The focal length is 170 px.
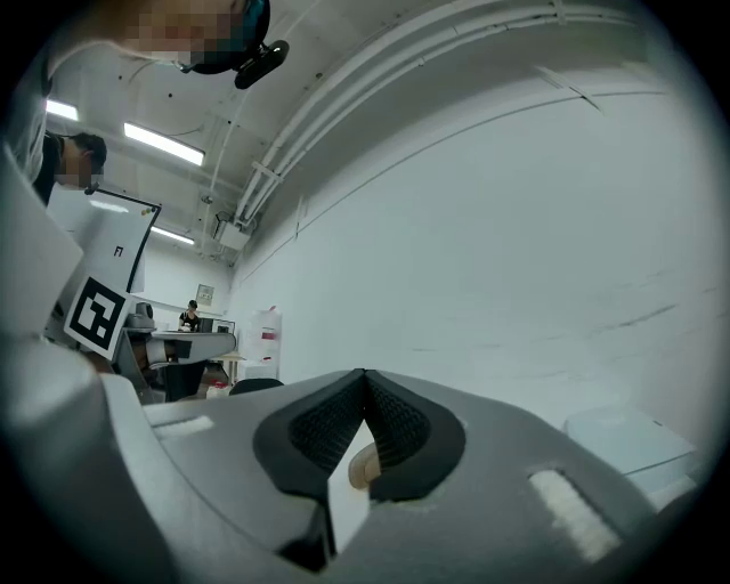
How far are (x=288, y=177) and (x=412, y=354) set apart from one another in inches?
123.37

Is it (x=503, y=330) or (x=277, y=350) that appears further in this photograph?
(x=277, y=350)

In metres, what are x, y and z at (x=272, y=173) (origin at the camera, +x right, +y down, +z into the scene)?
(-0.972, -1.193, 1.471)

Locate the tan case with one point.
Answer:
(362, 461)

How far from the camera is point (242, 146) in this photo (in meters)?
1.709

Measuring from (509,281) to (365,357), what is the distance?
65.6 cm

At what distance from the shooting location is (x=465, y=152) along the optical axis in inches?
25.66

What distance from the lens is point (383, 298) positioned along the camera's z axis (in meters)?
0.783

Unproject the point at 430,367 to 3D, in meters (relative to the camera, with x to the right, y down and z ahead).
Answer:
(0.236, 0.288, 0.575)

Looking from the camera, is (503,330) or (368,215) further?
(368,215)

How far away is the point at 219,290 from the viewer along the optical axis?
3969mm

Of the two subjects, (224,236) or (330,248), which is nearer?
(330,248)

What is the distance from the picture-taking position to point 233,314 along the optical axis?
3.104m

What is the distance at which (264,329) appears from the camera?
1.298m

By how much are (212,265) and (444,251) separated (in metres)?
5.635

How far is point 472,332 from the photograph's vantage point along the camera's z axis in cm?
51.5

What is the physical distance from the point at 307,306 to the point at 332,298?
27.6cm

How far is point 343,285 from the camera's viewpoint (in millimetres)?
977
